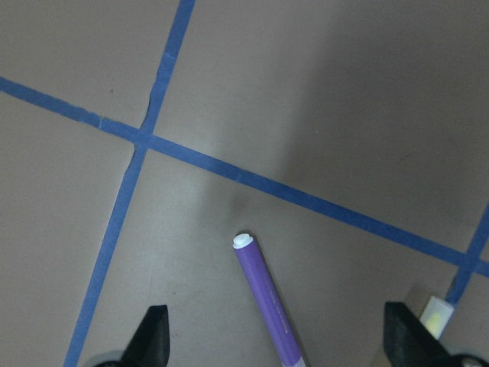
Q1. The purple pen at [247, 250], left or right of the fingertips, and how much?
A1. left by 13 mm

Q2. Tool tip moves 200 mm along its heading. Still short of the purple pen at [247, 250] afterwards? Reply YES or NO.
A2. NO

